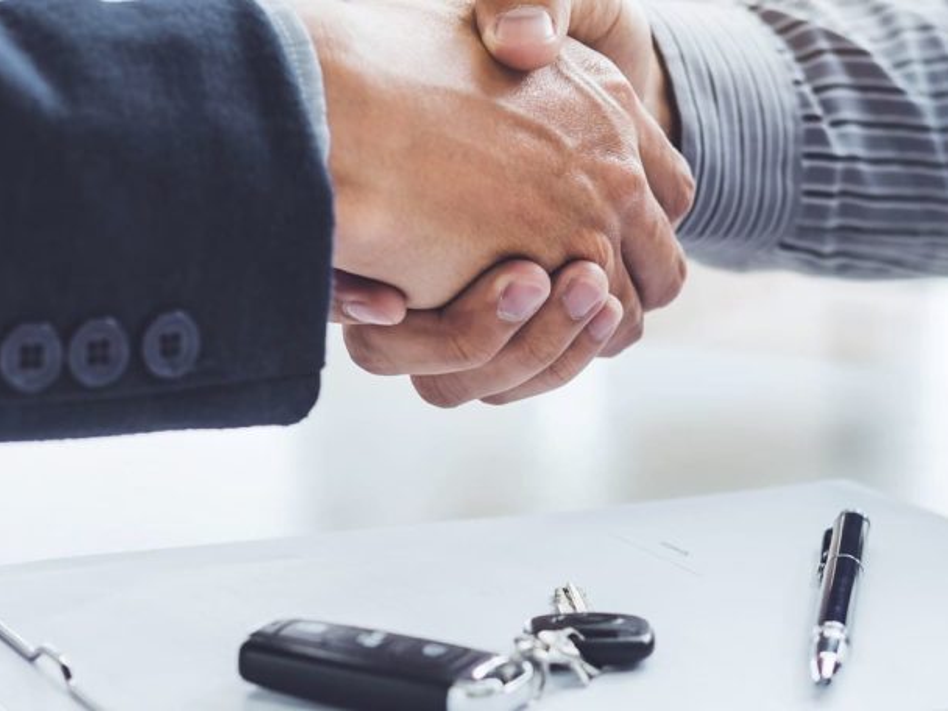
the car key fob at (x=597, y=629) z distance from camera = 1012 millimeters
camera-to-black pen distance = 1082 millimeters
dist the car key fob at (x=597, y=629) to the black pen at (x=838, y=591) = 120 millimeters
